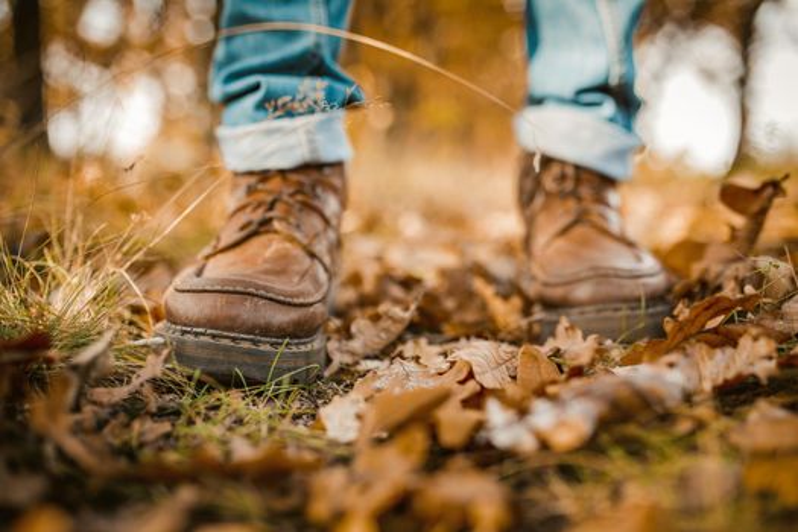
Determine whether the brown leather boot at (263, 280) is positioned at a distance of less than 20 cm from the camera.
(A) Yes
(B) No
B
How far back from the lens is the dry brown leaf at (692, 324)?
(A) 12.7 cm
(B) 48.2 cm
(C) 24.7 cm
B
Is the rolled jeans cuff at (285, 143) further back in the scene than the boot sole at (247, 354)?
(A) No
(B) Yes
B
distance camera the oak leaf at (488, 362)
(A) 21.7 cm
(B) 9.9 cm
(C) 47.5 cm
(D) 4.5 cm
C
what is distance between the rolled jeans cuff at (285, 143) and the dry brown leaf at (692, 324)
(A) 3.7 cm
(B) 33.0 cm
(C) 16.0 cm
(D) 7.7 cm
B
